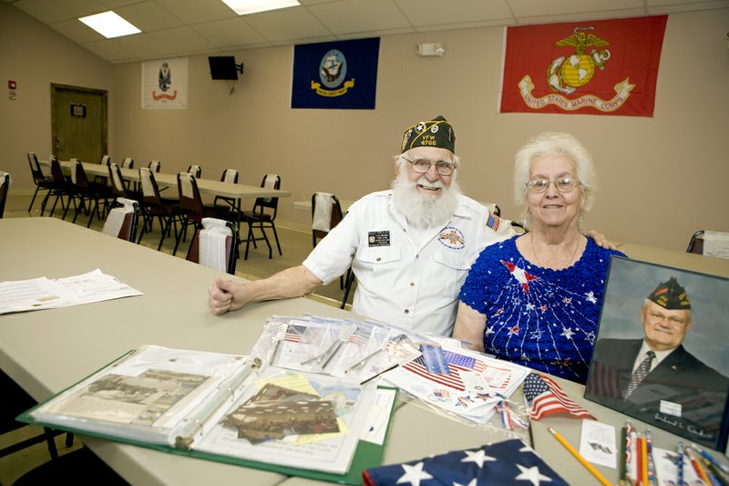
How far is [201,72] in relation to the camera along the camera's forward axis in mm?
9289

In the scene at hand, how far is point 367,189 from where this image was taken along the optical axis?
7.10 meters

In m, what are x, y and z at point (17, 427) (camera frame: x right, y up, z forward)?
(-1.08, -0.57, 1.36)

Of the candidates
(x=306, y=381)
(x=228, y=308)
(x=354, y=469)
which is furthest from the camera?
(x=228, y=308)

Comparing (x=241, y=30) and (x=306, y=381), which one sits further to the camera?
(x=241, y=30)

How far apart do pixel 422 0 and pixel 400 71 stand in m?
1.19

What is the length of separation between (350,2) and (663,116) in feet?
13.6

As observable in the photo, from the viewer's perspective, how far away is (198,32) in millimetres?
8242

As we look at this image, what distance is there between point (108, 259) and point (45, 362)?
3.40 feet

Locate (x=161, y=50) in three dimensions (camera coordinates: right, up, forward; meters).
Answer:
(-4.42, 4.19, 9.53)

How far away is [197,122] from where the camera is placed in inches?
377

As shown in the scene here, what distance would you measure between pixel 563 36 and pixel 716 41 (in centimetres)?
149

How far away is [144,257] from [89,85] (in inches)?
443

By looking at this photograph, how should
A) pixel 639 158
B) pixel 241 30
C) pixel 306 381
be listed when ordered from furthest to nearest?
pixel 241 30 > pixel 639 158 > pixel 306 381

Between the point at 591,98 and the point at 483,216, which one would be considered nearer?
the point at 483,216

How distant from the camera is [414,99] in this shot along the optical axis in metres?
6.54

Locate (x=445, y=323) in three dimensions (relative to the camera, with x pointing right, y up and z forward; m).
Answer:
(0.35, -0.35, 1.89)

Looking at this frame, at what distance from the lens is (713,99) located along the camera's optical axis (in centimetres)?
456

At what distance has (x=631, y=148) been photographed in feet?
16.4

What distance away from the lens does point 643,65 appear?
15.8 feet

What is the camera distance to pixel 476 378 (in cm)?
109

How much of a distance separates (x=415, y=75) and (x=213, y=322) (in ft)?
19.5

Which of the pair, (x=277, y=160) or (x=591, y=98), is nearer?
(x=591, y=98)
